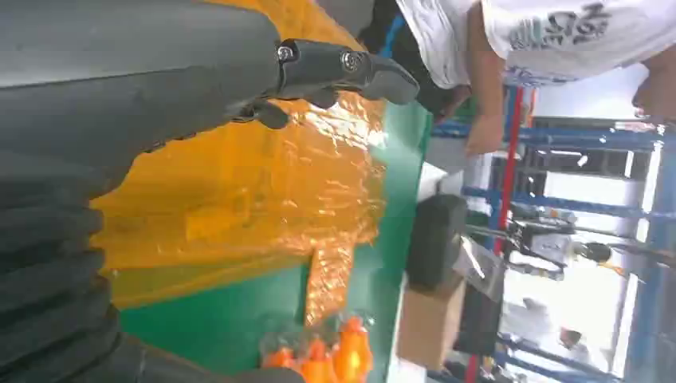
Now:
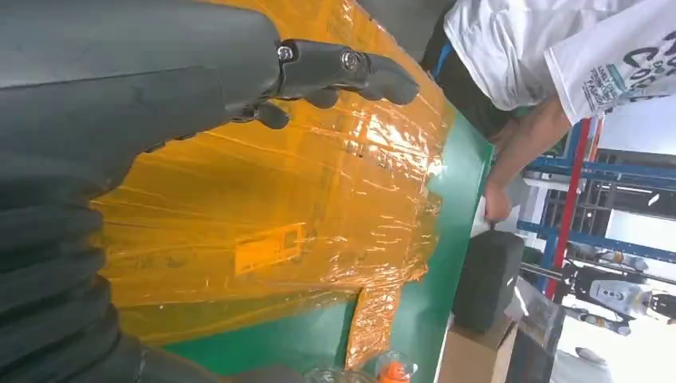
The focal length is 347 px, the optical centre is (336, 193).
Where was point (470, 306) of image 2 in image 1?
[421, 264]
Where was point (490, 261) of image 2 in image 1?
[436, 221]
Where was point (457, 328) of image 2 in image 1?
[410, 285]
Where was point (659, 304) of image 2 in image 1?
[588, 251]
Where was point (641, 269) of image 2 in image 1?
[572, 222]
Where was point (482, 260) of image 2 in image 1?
[429, 221]
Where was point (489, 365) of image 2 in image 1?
[440, 315]
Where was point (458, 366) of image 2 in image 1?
[414, 320]
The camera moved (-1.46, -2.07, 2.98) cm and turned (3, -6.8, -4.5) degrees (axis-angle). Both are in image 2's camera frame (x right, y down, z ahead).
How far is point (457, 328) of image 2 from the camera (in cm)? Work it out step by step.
Match in image 1: (410, 285)
Lens distortion: small
With the camera's turn undone = (410, 285) rotated by (-3, 6.8, 4.5) degrees = (447, 316)
Disparity in y = 316 - 328 = -12 px
Pixels from centre = 316 - 193 = 123 px
Depth = (focal length * move down - pixels from centre * move ahead) / disparity = (347 * (-2.07) - 123 * 2.98) / (-12) = (-718.29 - 366.54) / (-12) = -1084.83 / (-12) = 90.4 cm
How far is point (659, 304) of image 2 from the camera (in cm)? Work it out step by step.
Match in image 1: (588, 251)
Lens distortion: small
With the camera's turn undone = (588, 251) rotated by (-3, 6.8, 4.5) degrees = (654, 301)
Disparity in x = 654 - 659 = -5 px, too small to triangulate
Estimated depth: about 245.0 cm
